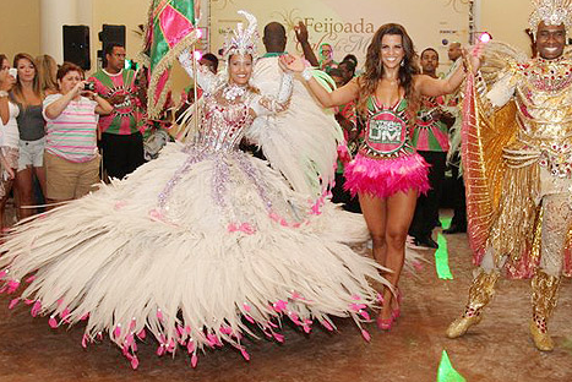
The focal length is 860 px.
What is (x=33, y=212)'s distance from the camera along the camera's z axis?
25.8 ft

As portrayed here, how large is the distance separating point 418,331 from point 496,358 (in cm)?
62

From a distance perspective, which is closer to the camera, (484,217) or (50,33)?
(484,217)

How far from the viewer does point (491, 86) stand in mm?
4843

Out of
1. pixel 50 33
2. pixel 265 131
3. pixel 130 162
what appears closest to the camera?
pixel 265 131

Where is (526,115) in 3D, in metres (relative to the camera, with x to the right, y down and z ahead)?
(1.30, -0.41, 4.61)

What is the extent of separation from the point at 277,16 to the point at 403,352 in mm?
9249

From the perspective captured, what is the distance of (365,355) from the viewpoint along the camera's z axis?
463 cm

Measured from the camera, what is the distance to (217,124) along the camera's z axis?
505cm

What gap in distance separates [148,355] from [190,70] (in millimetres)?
1677

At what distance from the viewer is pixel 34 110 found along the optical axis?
23.0 ft

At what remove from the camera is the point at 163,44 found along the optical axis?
18.3 ft

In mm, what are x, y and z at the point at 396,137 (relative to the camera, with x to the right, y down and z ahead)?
(637, -308, 4947)

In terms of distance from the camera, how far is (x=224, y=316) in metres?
4.18

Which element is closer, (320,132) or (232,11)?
(320,132)

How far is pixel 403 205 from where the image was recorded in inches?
194

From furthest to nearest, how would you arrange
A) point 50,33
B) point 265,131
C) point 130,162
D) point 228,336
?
point 50,33 → point 130,162 → point 265,131 → point 228,336

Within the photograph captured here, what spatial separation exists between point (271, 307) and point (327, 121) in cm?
159

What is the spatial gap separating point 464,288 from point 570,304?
778 millimetres

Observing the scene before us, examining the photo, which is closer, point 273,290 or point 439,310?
point 273,290

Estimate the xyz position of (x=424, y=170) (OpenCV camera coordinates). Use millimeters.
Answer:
(804, -118, 4964)

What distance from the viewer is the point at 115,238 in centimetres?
463

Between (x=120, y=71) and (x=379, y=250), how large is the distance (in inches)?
147
